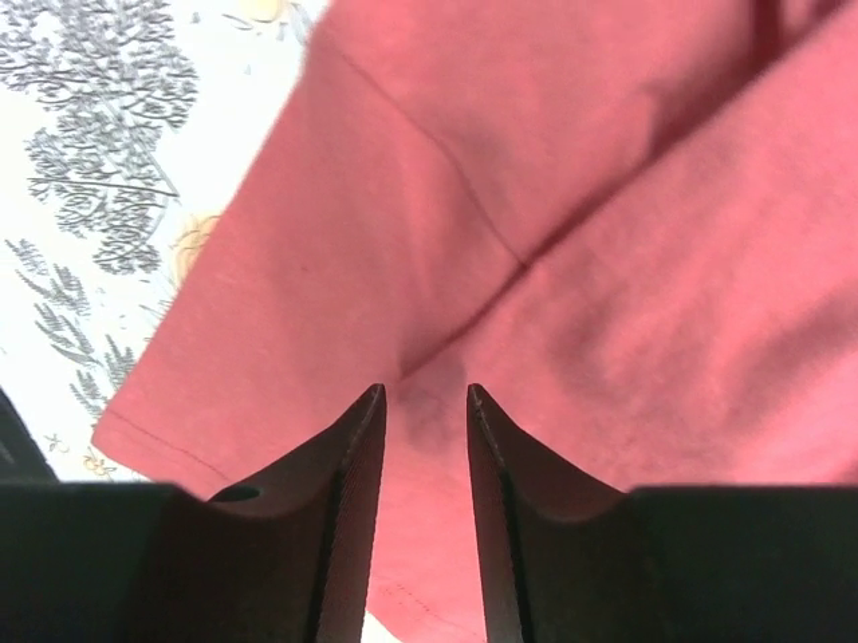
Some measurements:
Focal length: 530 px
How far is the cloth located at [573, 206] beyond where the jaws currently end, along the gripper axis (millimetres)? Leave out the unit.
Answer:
33
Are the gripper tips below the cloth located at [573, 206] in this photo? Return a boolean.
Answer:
True
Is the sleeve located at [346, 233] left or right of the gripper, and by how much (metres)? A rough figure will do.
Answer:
0.02 to the left
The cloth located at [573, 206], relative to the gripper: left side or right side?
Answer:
right
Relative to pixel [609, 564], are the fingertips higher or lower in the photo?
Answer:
Higher
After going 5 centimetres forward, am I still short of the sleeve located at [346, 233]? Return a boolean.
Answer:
False
